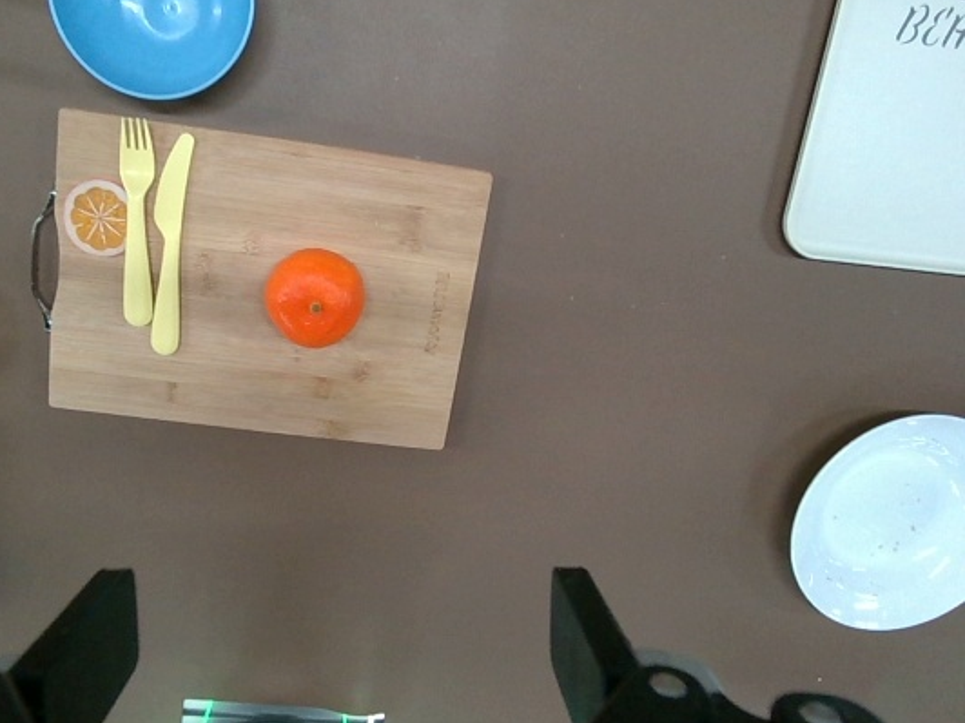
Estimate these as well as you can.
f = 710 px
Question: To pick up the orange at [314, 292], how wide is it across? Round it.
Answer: Roughly 0.07 meters

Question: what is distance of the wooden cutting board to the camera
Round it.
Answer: Roughly 0.54 meters

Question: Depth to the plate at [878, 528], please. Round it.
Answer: Roughly 0.67 meters

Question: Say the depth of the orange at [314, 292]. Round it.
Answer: Roughly 0.51 meters

